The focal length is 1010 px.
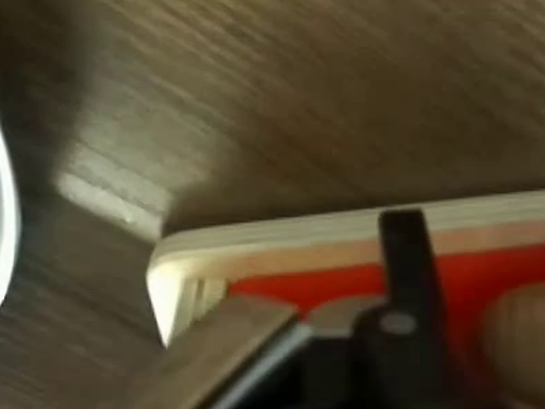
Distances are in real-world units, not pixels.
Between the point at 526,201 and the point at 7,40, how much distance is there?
107mm

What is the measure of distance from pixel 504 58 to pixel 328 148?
0.040 metres

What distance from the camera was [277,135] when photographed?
204 millimetres

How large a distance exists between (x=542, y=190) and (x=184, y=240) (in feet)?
0.245

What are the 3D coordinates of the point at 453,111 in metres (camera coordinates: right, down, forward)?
(0.036, -0.018, 0.197)

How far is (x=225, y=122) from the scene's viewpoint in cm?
20.4

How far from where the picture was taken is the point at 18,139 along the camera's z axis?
21.1 cm

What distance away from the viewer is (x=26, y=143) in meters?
0.212

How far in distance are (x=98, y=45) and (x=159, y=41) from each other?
0.48 inches

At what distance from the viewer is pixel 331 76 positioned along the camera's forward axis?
19.5cm

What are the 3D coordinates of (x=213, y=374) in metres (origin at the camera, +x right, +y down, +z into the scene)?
(-0.007, 0.019, 0.116)

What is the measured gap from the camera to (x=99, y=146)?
21.0 centimetres

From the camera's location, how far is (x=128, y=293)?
0.231m

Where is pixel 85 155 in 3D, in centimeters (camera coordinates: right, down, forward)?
(-3.8, -1.0, 21.2)

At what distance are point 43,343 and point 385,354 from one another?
5.55 inches

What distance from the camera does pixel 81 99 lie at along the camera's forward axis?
0.671 feet

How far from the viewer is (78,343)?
24.1cm
